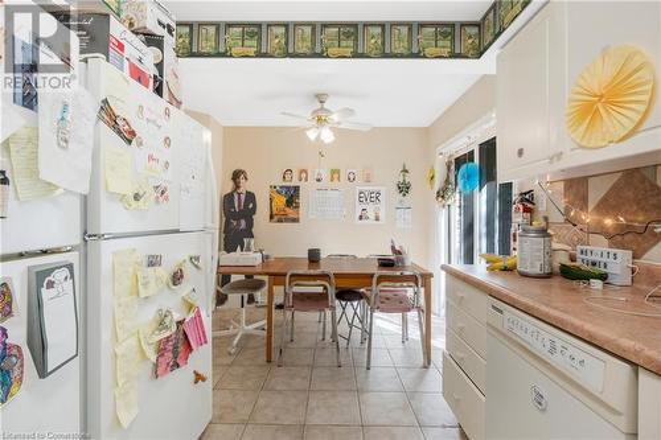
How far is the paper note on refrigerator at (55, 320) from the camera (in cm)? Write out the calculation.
Edges: (50, 263), (50, 375)
Actual size ~ 28.8 cm
Size in the image = 375 - 263 = 112 px
Focal length ~ 330 px
Distance from the camera = focal length * actual size / size in the image = 330 * 28.8 / 112 = 84.9 cm
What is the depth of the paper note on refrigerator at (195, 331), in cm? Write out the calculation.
Edges: (194, 308), (203, 346)
Actual size ~ 19.0 cm
Size in the image = sqrt((203 - 194)**2 + (346 - 308)**2) = 39 px
Distance from the camera = focal length * actual size / size in the image = 330 * 19.0 / 39 = 160.8 cm
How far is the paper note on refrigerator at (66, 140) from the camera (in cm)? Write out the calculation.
Edges: (77, 86), (77, 193)
Actual size ~ 28.3 cm
Size in the image = 193 - 86 = 107 px
Distance from the camera = focal length * actual size / size in the image = 330 * 28.3 / 107 = 87.3 cm
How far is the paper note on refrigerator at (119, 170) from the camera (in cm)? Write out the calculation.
Edges: (116, 147), (119, 195)
Actual size ~ 15.4 cm
Size in the image = sqrt((119 - 116)**2 + (195 - 147)**2) = 48 px
Distance from the camera = focal length * actual size / size in the image = 330 * 15.4 / 48 = 105.9 cm
